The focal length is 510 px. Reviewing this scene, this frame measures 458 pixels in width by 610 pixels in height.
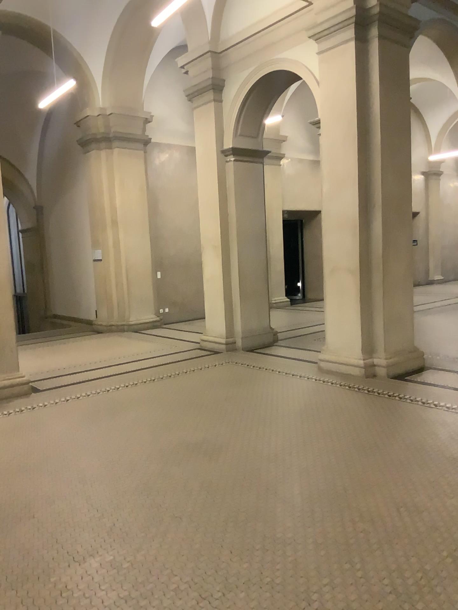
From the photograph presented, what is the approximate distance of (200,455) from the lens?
392 cm

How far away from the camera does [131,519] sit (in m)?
3.03

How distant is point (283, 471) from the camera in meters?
3.55

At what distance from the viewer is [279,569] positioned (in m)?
2.49

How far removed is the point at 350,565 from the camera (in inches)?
98.1

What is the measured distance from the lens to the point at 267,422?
4574mm

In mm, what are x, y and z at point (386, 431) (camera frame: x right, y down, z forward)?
(1313, 1103, 4199)

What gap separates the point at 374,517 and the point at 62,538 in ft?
5.84

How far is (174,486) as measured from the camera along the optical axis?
3428 millimetres

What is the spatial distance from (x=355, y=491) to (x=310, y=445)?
80cm

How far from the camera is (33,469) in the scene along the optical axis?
12.5ft

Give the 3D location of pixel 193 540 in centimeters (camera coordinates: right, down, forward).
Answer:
(-19, 133, 277)

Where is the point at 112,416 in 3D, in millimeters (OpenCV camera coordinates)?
(-1120, 1148, 4895)

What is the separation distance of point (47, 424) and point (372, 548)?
3.28m

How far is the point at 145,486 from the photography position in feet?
11.3
